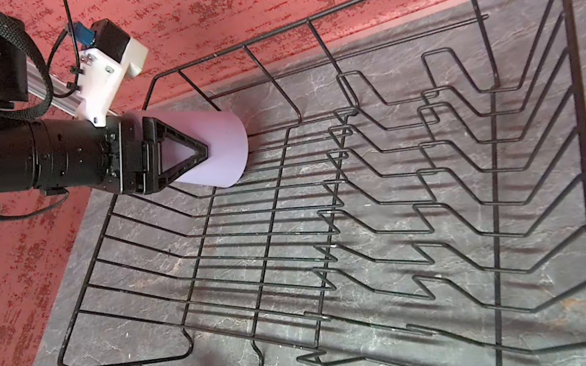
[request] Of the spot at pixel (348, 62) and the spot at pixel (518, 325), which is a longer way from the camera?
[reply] the spot at pixel (348, 62)
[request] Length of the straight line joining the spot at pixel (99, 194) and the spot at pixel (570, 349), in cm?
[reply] around 73.8 centimeters
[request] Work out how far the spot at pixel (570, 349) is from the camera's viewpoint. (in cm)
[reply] around 25.3 centimeters
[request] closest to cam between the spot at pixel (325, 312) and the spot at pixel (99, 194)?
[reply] the spot at pixel (325, 312)
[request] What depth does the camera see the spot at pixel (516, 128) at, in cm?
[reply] around 33.0 centimeters
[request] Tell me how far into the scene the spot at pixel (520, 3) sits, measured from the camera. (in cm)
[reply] around 37.0 centimeters
